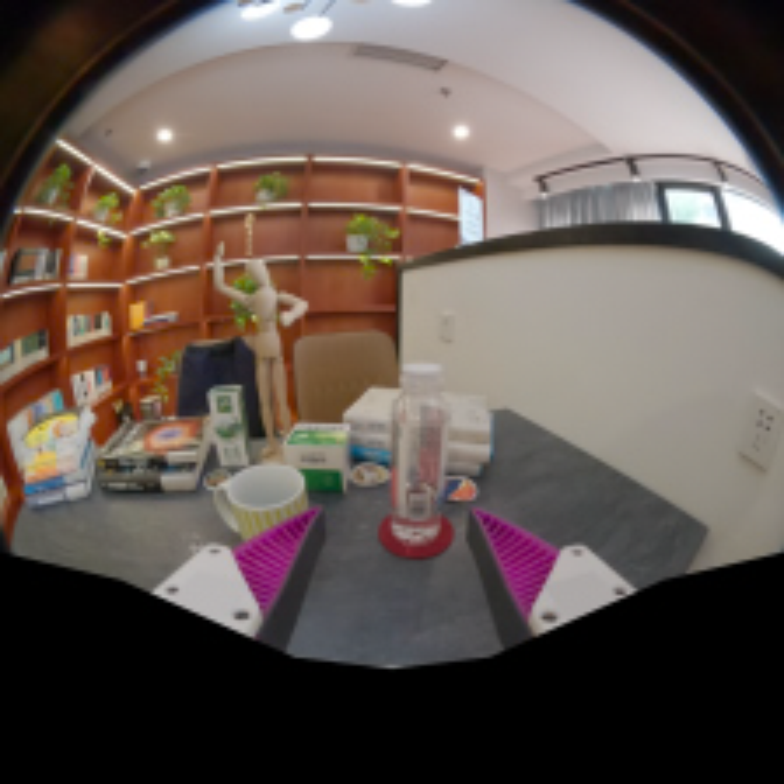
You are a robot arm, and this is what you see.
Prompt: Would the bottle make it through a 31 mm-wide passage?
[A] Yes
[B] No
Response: B

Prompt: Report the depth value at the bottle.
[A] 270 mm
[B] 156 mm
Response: A

